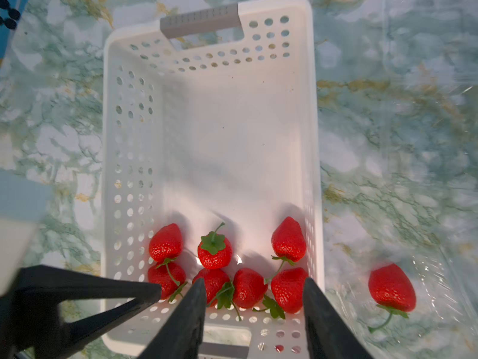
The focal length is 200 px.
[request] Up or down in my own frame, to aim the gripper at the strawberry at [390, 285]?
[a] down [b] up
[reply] a
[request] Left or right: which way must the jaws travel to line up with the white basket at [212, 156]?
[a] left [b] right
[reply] a
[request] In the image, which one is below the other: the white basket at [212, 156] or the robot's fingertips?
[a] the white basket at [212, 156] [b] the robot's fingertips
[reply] b
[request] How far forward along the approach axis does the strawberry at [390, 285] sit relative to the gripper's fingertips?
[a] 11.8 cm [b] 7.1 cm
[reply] b
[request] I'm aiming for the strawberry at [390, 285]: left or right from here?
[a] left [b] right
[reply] b
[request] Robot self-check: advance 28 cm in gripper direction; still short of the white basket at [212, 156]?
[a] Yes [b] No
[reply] b
